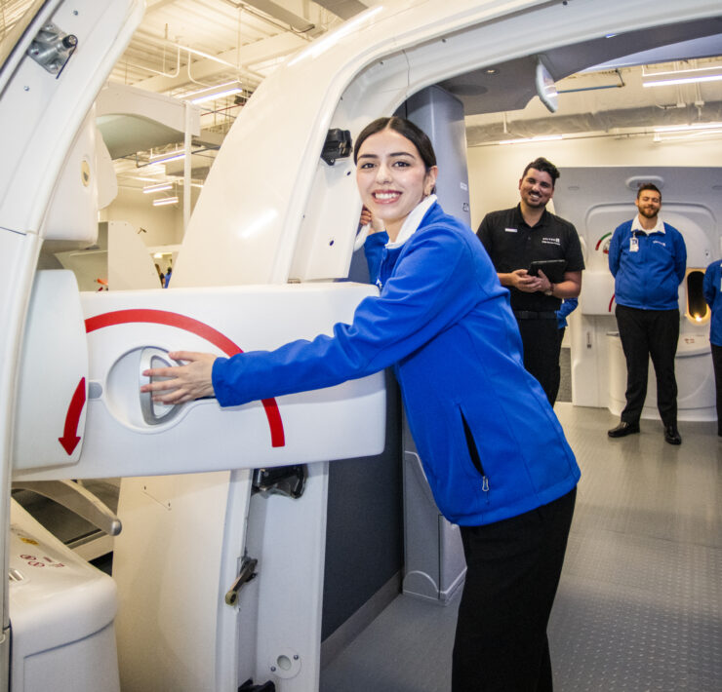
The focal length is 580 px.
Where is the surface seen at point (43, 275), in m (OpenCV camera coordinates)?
(-0.55, -0.12, 1.00)

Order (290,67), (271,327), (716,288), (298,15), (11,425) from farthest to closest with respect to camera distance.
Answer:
(298,15) > (716,288) > (290,67) > (271,327) > (11,425)

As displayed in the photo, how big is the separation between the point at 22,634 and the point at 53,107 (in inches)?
34.6

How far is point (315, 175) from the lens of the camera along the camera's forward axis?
1639mm

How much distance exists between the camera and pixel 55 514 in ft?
11.3

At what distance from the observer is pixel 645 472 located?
13.7ft

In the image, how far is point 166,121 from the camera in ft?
8.27

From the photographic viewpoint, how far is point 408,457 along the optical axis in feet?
8.19

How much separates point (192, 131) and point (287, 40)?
7.25 metres

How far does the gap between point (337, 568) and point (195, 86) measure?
34.5ft

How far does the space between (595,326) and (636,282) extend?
1.33 metres

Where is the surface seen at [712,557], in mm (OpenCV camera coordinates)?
(1759, 1061, 2920)

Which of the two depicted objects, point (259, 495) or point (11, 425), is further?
point (259, 495)

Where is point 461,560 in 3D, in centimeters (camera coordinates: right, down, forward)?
(46, 97, 265)

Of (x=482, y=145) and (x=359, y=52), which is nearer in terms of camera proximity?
(x=359, y=52)

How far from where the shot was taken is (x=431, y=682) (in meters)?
2.06

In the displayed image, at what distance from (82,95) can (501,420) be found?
977 mm

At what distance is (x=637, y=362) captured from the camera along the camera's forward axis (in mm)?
4980

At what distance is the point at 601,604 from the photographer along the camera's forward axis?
254cm

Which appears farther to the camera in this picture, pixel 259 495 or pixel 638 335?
pixel 638 335

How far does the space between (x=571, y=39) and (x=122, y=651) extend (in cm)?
218

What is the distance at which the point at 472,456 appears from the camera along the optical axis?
4.12 feet

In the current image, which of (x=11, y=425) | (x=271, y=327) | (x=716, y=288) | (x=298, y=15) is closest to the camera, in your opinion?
(x=11, y=425)
